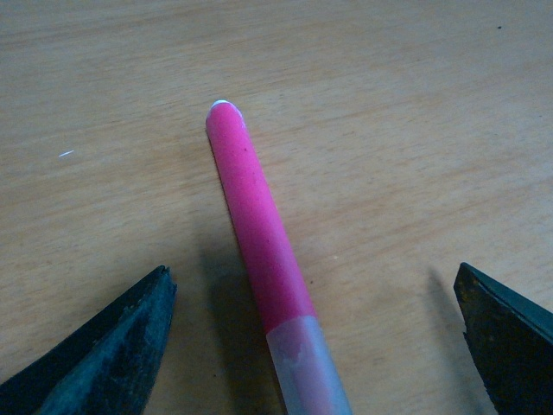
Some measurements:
Measured from the camera, the pink marker at (258, 225) is 111 mm away.
The range from the camera to the point at (388, 94) is 176 mm.
Between the point at (266, 99) and the point at (188, 199), the one lying at greater depth is the point at (266, 99).
The scene depth at the point at (428, 66) is 194 mm.
Out of the point at (242, 279) and the point at (403, 51), closest to the camera is the point at (242, 279).
As far as I can tell, the point at (521, 207) is 137 mm from the camera.
The 3D distance between the pink marker at (258, 225) and the point at (266, 99) comes to 82 mm.
